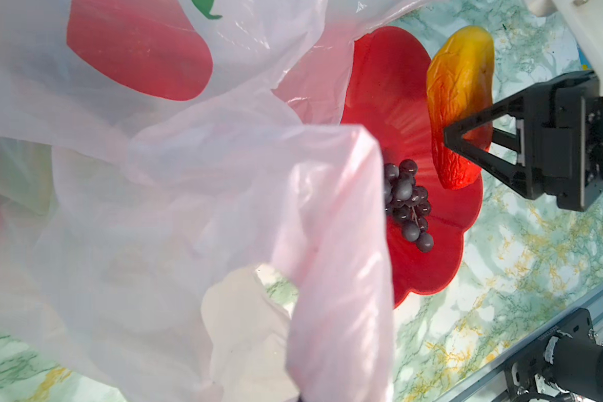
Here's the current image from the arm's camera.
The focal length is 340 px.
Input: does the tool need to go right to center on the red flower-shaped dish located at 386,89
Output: Yep.
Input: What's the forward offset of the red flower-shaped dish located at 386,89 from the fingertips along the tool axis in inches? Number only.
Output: 12.4
